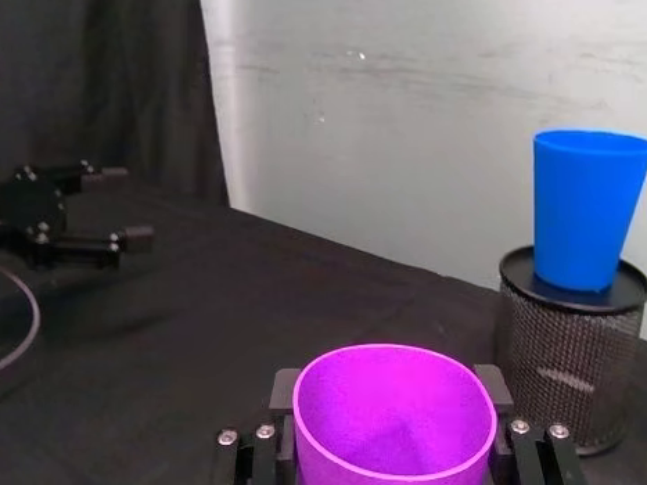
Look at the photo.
estimated depth of the spot at (20, 319): 46.2 cm
estimated depth of the spot at (288, 106): 101.0 cm
estimated depth of the spot at (51, 420): 35.0 cm
estimated depth of the spot at (205, 161): 105.3 cm
estimated depth of the spot at (115, 154): 95.5 cm
estimated depth of the spot at (171, 212): 71.5 cm
